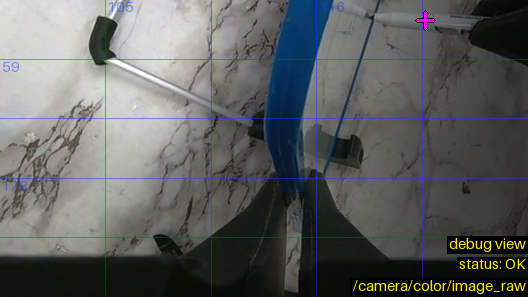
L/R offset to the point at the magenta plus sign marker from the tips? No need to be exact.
right 0.06 m

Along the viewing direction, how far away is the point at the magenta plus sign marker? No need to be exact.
0.22 m

